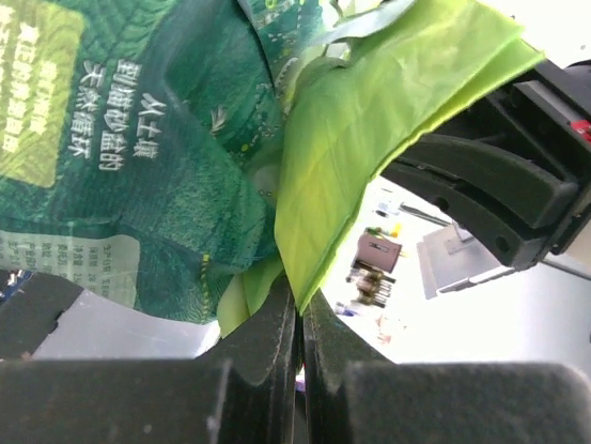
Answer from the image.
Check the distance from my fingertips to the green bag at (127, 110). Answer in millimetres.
80 millimetres
